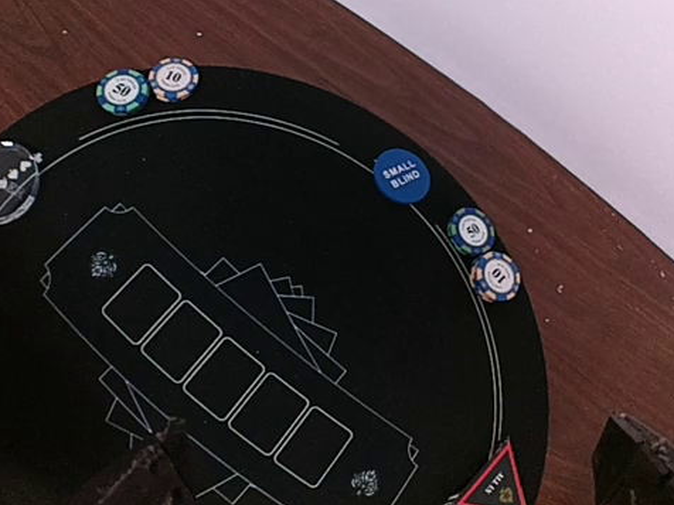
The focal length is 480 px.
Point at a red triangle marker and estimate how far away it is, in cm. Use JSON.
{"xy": [493, 491], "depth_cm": 28.9}
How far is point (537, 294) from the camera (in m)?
0.390
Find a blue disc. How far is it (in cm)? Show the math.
Pixel: (400, 170)
Opposite edges: (375, 176), (429, 176)
Span in pixels = 429 - 375 = 54 px
Physical span ~ 4.5 cm
Distance = focal length * physical span / span in pixels = 480 * 4.5 / 54 = 40.0 cm
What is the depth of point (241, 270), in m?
0.307
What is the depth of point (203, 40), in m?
0.378
